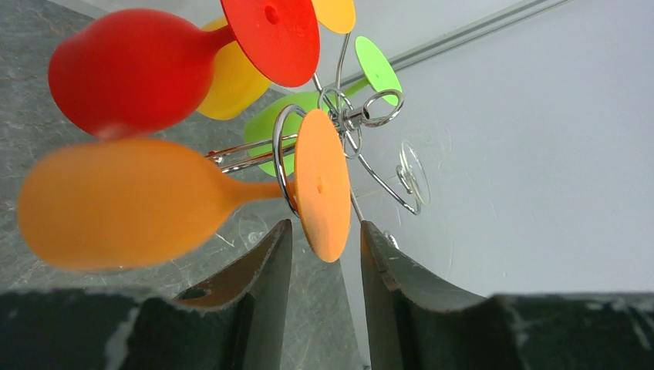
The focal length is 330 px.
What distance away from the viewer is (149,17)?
0.20 metres

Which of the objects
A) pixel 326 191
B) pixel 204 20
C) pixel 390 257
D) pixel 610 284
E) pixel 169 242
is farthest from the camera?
pixel 610 284

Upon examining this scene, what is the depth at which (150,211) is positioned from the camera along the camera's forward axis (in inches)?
7.06

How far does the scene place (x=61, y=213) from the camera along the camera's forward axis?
0.18 metres

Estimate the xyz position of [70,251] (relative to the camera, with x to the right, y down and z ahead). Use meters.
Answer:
(-0.148, 0.037, 0.186)

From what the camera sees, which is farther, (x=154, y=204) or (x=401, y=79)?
(x=401, y=79)

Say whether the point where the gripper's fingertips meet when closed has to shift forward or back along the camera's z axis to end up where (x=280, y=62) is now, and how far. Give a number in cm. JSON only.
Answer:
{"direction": "forward", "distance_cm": 2.0}

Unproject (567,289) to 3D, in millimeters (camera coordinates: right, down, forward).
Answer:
(466, 205, 655)

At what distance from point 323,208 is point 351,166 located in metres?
0.72

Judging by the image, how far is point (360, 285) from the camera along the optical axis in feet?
2.78

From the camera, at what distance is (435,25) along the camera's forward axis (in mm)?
705

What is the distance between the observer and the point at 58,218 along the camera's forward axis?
0.18 metres

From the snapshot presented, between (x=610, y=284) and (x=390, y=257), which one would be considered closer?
(x=390, y=257)

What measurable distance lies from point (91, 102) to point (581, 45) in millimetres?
806

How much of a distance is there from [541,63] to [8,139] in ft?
2.80

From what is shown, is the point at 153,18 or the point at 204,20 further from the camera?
the point at 204,20

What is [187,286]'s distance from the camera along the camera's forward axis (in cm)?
46.2

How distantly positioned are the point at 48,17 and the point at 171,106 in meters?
0.33

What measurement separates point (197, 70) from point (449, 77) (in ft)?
2.22

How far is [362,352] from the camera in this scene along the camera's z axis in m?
0.83

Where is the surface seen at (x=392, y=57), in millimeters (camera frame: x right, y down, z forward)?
(144, -310, 800)

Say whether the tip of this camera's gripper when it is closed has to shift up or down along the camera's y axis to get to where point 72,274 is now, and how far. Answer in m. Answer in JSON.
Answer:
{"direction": "down", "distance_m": 0.075}

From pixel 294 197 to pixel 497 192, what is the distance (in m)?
0.68

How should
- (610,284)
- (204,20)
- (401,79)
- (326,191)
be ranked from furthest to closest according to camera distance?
(401,79) > (610,284) > (204,20) > (326,191)

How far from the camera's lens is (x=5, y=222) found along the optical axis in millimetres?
314

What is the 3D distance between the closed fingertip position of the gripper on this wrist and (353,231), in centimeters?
72.3

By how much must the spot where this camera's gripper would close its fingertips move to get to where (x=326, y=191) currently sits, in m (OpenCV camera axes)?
(-0.001, -0.016, 0.017)
